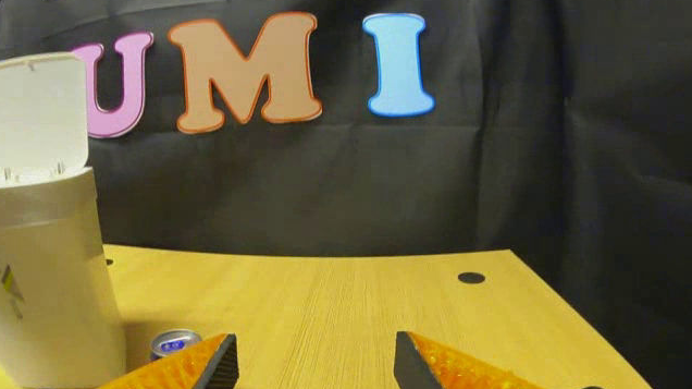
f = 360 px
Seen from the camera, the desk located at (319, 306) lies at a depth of 0.526 meters.
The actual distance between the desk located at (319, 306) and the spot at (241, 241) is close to 0.375 meters.
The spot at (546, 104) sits 0.796 meters from the camera.
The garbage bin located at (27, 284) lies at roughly 0.223 meters from the camera.
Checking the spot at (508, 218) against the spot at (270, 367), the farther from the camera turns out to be the spot at (508, 218).
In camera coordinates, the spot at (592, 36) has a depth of 0.687 meters.
